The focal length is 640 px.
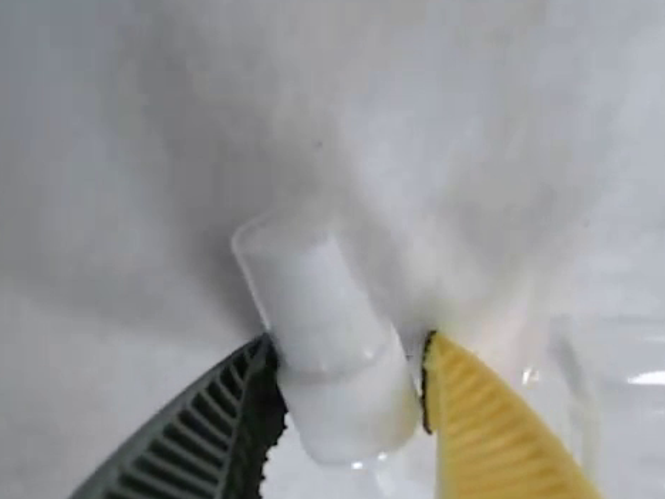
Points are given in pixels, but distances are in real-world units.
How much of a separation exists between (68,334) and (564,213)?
10.7 centimetres

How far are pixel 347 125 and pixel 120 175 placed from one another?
0.147 ft

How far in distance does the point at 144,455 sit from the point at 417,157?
70mm

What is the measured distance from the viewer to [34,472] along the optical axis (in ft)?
0.525

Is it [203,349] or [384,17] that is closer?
[384,17]

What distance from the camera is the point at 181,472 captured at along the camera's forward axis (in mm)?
94

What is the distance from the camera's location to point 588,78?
0.367ft

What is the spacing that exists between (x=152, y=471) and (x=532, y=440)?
0.057 m

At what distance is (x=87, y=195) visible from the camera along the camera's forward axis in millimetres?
127

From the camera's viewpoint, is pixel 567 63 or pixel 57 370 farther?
pixel 57 370

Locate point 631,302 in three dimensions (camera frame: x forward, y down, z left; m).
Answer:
(0.128, 0.011, -0.060)

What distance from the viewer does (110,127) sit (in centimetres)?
12.0

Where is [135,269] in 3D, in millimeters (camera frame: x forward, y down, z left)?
(133, 4, 41)

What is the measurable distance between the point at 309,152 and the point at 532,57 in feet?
0.141

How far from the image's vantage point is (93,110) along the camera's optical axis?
0.119 metres

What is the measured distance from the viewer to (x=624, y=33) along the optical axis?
0.108 m

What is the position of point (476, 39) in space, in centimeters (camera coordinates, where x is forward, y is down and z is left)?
(11.0, -3.6, -2.5)

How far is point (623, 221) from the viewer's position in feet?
0.406

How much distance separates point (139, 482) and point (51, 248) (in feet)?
0.199

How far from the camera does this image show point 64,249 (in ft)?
0.433
